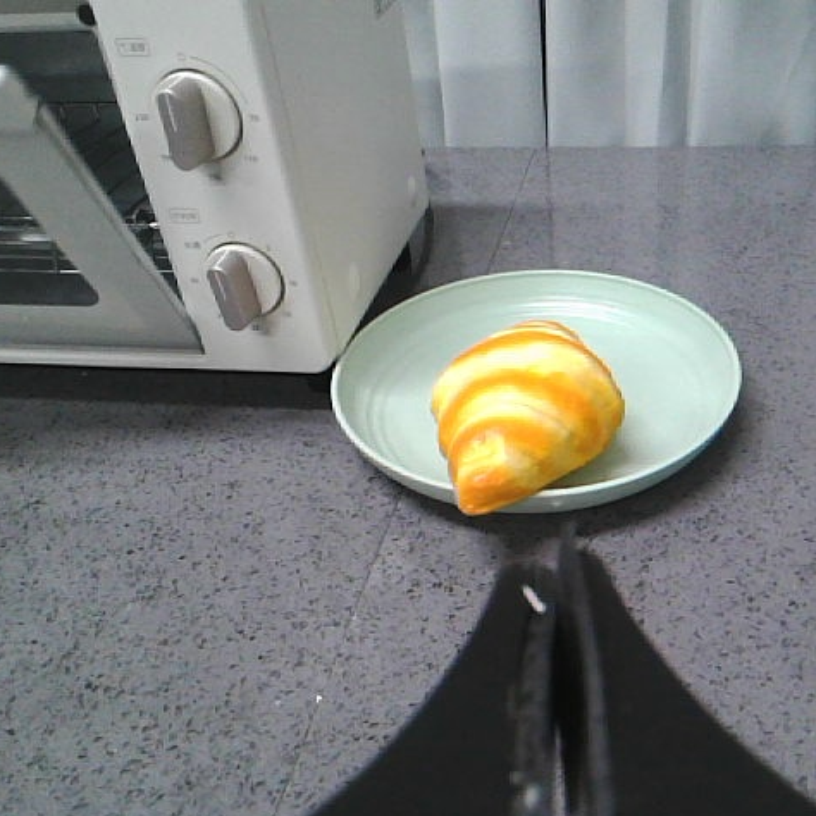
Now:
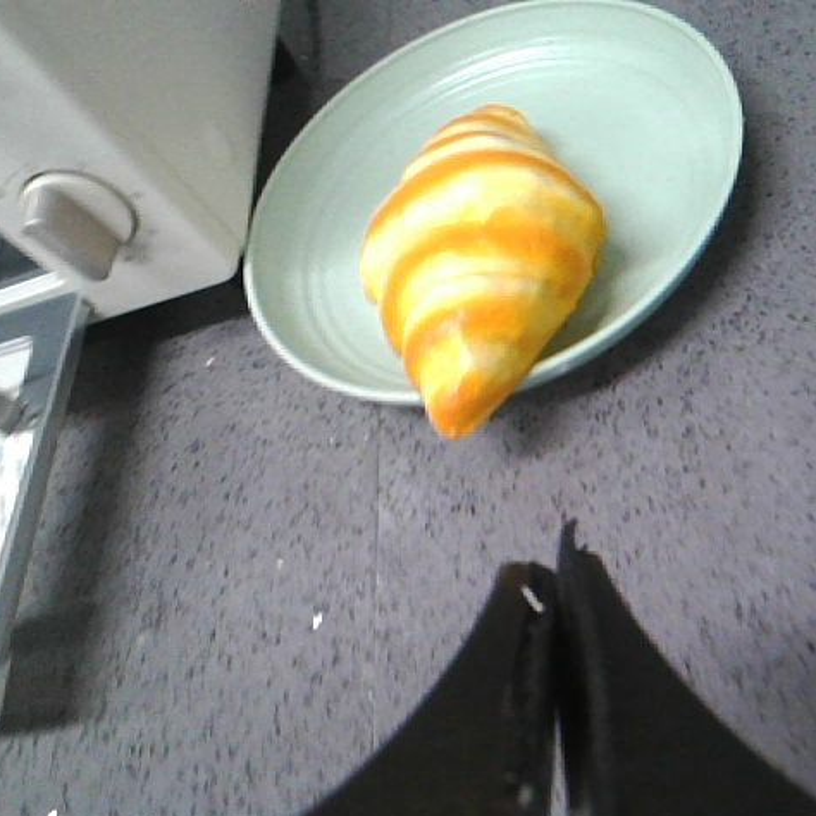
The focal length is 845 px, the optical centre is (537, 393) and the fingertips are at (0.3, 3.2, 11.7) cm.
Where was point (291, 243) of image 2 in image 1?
[371, 369]
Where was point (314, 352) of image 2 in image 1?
[365, 439]
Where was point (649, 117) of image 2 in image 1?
[670, 376]
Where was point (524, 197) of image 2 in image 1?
[576, 371]
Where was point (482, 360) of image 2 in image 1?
[512, 462]
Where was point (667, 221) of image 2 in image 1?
[663, 443]
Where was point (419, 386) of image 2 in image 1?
[456, 467]
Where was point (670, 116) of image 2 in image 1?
[686, 379]
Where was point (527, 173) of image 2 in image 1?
[584, 357]
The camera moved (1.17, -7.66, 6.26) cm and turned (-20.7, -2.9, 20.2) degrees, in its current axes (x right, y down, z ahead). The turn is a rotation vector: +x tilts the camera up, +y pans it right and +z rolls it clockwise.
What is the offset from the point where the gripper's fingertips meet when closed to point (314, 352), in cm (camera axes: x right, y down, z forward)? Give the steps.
In image 1: (365, 439)
Lens distortion: small
With the camera's turn undone = (365, 439) rotated by (20.7, 2.9, -20.2) degrees = (376, 185)
Shift in y = 185 − 352 = -167 px
Pixels from centre = 185 − 393 = -208 px
Depth = (focal length × move down − pixels from centre × move ahead) / shift = (845 × (-7.66) − (-208) × 6.26) / (-167) = (-6472.7 − (-1302.08)) / (-167) = -5170.62 / (-167) = 31.0 cm
Right of the camera = (x − centre x) × depth / focal length = (314 − 537) × 31.0 / 845 = -8.2 cm
Down from the camera = (y − centre y) × depth / focal length = (352 − 393) × 31.0 / 845 = -1.5 cm
Offset = (right, down, depth) − fingertips = (-8.2, -1.5, 31.0) − (0.3, 3.2, 11.7) = (-8.5, -4.7, 19.3) cm
Would the fingertips close on that exact spot? no
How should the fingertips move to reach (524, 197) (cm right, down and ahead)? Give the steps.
In image 1: (576, 371)
Lens distortion: small
With the camera's turn undone = (576, 371) rotated by (20.7, 2.9, -20.2) degrees = (556, 33)
Shift in y = 33 − 197 = -164 px
Pixels from centre = 33 − 393 = -360 px
Depth = (focal length × move down − pixels from centre × move ahead) / shift = (845 × (-7.66) − (-360) × 6.26) / (-164) = (-6472.7 − (-2253.6)) / (-164) = -4219.1 / (-164) = 25.7 cm
Right of the camera = (x − centre x) × depth / focal length = (524 − 537) × 25.7 / 845 = -0.4 cm
Down from the camera = (y − centre y) × depth / focal length = (197 − 393) × 25.7 / 845 = -6.0 cm
Offset = (right, down, depth) − fingertips = (-0.4, -6.0, 25.7) − (0.3, 3.2, 11.7) = (-0.7, -9.2, 14.0) cm
Would the fingertips close on that exact spot? no
